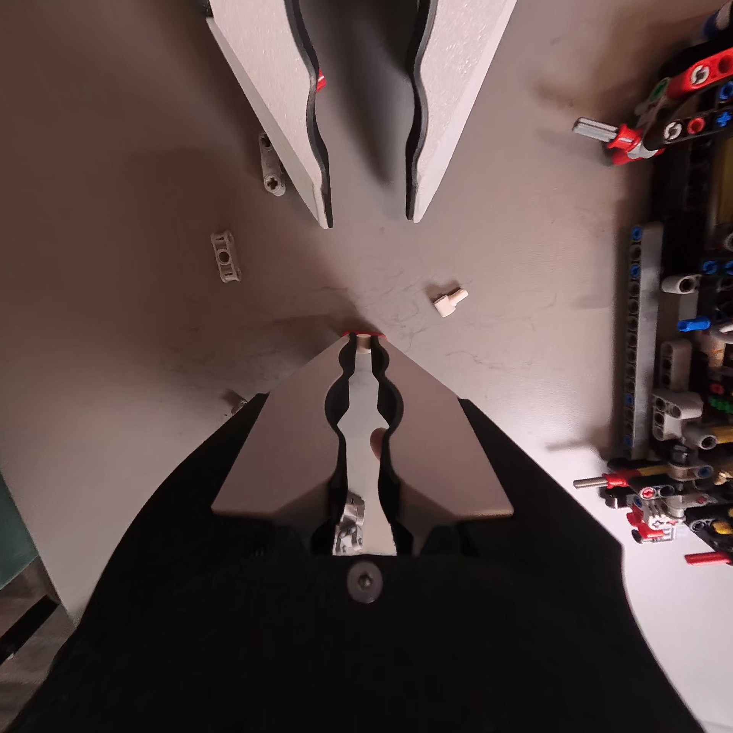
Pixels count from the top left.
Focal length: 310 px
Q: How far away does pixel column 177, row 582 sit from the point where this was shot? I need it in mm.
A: 53 millimeters.
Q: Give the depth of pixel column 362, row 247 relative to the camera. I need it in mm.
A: 148 millimeters.
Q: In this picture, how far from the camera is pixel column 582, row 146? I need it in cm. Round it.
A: 13 centimeters.
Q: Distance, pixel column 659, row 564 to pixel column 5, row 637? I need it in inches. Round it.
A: 33 inches.
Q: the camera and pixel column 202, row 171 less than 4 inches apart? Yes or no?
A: No.
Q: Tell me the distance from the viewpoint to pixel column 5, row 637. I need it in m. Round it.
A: 0.48 meters.
